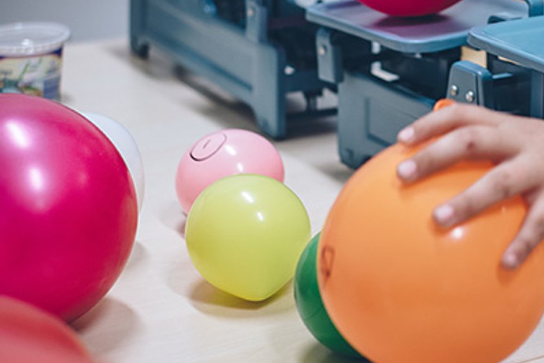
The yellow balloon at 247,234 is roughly 0.09 m across.
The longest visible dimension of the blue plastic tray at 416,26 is 0.17 m.
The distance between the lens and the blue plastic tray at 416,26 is 1.36 m.
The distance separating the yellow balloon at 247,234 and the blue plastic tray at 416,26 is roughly 0.27 m.
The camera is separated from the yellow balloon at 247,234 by 1.15 m.
